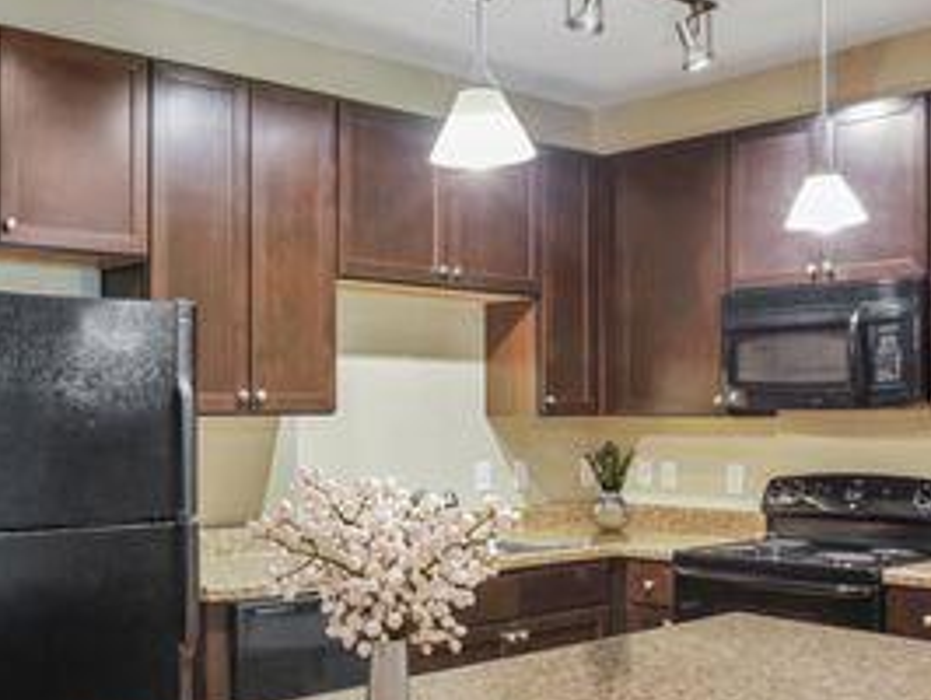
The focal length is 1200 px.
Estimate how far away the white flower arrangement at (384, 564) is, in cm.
125.3
